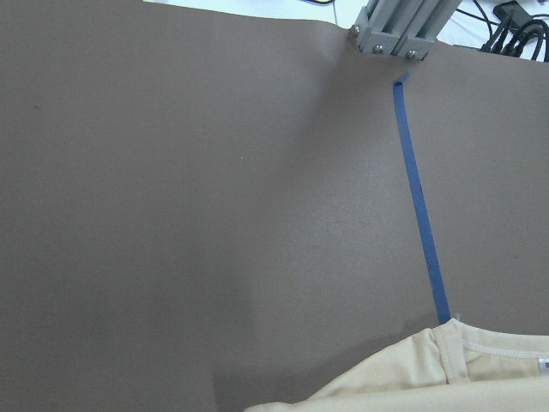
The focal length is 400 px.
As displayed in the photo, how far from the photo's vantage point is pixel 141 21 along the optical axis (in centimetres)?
32.3

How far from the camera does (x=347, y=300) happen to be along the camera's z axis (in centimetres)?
26.2

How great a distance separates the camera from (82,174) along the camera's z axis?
0.851ft

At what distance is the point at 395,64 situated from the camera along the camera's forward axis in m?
0.364

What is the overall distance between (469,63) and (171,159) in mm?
304

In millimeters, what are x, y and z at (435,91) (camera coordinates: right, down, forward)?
(145, -106, 362)

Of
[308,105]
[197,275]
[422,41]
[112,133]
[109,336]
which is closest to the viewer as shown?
[109,336]

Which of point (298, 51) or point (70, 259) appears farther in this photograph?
point (298, 51)

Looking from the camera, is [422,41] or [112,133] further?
[422,41]

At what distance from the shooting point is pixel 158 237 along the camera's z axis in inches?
9.94

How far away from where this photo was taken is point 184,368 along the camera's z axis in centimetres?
22.5

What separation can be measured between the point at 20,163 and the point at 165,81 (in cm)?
11.6

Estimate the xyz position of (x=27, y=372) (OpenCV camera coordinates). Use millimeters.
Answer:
(-129, 86, 207)

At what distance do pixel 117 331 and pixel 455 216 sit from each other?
25.2 centimetres

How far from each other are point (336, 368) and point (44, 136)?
0.790ft

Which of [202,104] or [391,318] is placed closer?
[391,318]

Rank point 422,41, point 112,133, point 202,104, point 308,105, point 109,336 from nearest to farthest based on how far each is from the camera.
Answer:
point 109,336, point 112,133, point 202,104, point 308,105, point 422,41

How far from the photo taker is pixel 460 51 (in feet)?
1.288

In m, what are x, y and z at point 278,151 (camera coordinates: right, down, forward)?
(0.003, -0.043, 0.299)

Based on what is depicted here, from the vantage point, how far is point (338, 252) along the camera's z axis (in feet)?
0.902

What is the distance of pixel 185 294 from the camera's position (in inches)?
9.51

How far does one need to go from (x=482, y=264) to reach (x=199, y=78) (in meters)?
0.258

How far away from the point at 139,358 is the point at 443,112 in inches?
12.22
